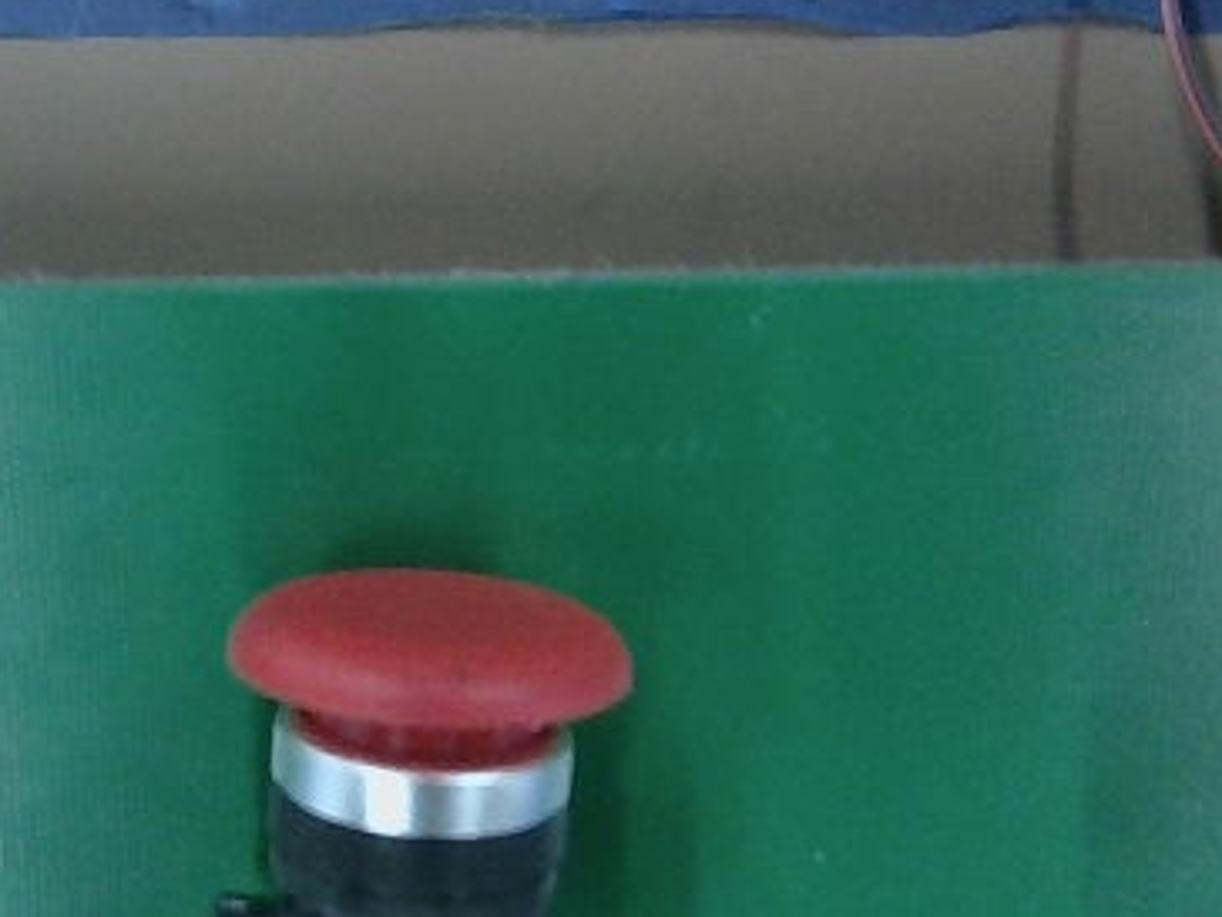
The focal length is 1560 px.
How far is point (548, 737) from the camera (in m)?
0.156
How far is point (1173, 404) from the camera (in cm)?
16.8
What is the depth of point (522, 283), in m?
0.166
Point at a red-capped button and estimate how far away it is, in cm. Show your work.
Pixel: (407, 666)
Opposite edges: (229, 653), (631, 680)
Span in pixels = sqrt((631 - 229)**2 + (680 - 653)**2) = 403 px
Real span ~ 4.1 cm
Distance = focal length * real span / span in pixels = 1560 * 4.1 / 403 = 15.9 cm
